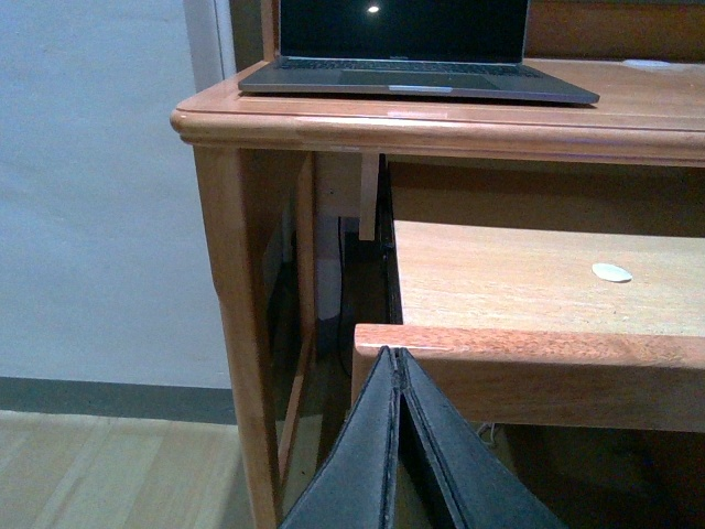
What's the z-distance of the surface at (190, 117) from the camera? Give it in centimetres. 31.0cm
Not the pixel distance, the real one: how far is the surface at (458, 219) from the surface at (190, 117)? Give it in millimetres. 216mm
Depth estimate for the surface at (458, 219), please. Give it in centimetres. 35.4cm
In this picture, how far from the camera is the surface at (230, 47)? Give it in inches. 22.8in
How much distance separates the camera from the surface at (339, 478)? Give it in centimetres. 6.2cm
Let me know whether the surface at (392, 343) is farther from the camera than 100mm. Yes
